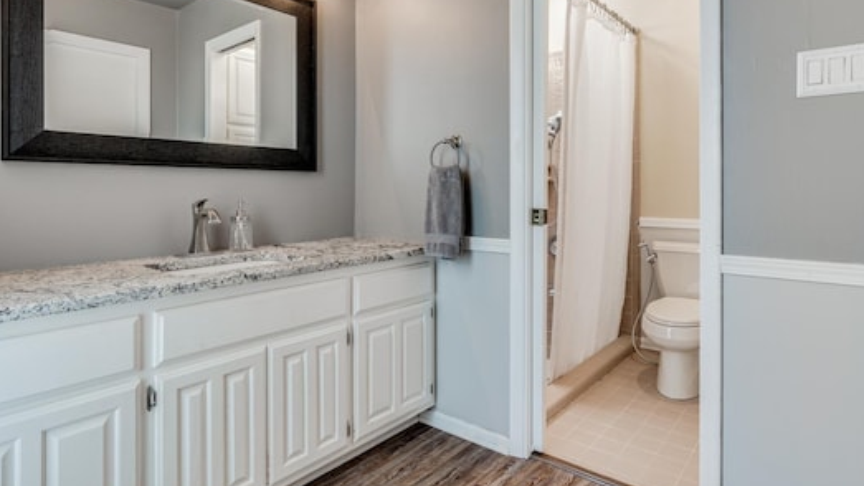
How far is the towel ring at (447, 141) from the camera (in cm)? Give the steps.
Edges: (428, 157), (460, 137)
True size ≈ 16.3 cm
Size in pixels = √((460 - 428)² + (157 - 137)²) = 38 px
Focal length ≈ 500 px
Depth = focal length × true size / size in pixels = 500 × 16.3 / 38 = 214.5 cm
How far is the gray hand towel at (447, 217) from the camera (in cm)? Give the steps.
Edges: (445, 165), (445, 258)
True size ≈ 38.1 cm
Size in pixels = 258 - 165 = 93 px
Depth = focal length × true size / size in pixels = 500 × 38.1 / 93 = 204.8 cm
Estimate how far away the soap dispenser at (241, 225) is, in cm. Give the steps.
Edges: (241, 199), (241, 251)
True size ≈ 21.1 cm
Size in pixels = 251 - 199 = 52 px
Depth = focal length × true size / size in pixels = 500 × 21.1 / 52 = 202.9 cm
